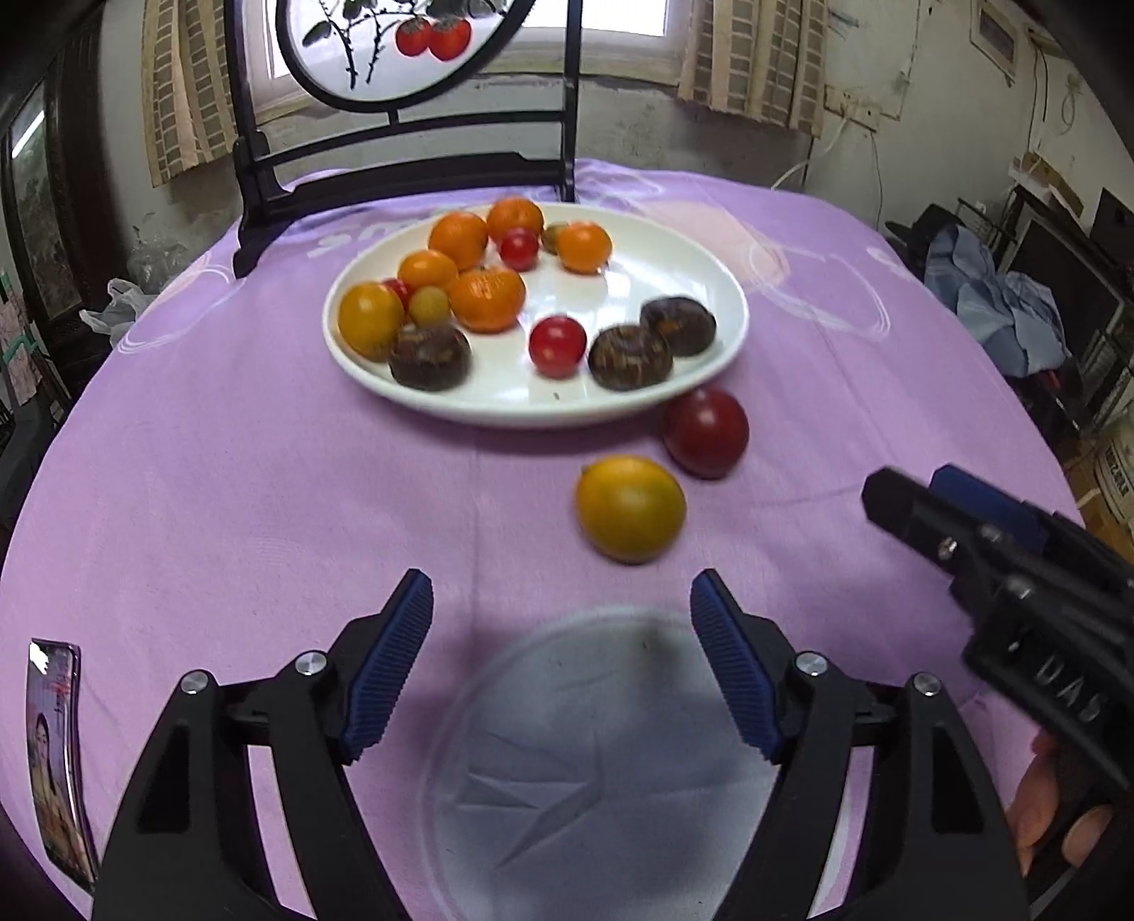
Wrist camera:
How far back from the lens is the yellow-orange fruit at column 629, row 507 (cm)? 14.7 centimetres
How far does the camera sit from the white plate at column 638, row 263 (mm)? 300 millimetres
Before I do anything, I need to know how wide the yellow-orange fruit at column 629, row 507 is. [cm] 4.0 centimetres
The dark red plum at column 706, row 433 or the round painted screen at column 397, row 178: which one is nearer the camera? the dark red plum
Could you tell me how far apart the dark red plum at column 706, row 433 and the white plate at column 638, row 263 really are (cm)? 18.8 centimetres
